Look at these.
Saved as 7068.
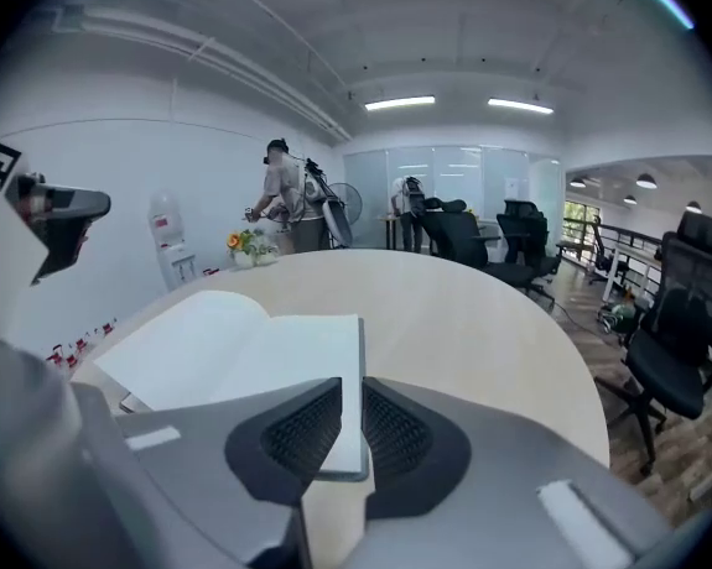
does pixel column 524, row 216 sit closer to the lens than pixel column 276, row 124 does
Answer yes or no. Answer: Yes
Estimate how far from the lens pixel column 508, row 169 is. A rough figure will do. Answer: 10 feet
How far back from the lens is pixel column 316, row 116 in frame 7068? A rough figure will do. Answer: 8 feet
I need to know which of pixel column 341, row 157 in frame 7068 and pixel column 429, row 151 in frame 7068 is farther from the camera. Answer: Pixel column 341, row 157 in frame 7068
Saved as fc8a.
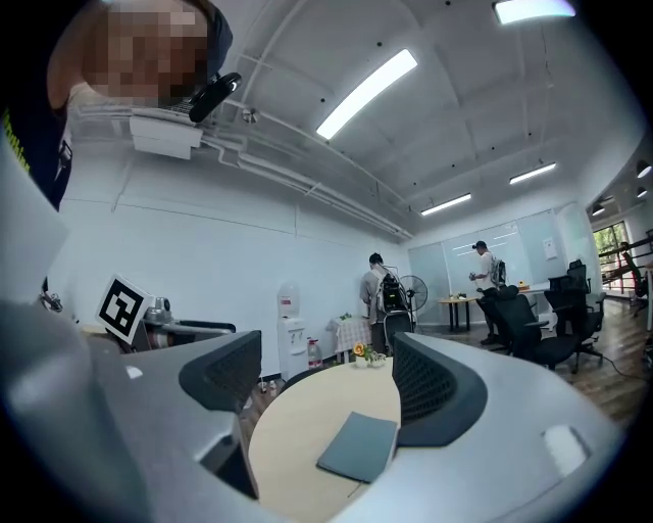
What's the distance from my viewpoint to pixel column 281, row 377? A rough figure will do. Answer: 6 feet
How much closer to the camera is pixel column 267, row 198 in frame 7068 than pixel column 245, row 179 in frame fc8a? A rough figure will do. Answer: 2 feet
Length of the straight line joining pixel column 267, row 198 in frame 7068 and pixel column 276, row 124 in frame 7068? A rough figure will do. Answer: 7 feet
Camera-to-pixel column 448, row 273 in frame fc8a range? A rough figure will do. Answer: 12 feet
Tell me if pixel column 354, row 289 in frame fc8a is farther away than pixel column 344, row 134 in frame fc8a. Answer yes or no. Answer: Yes
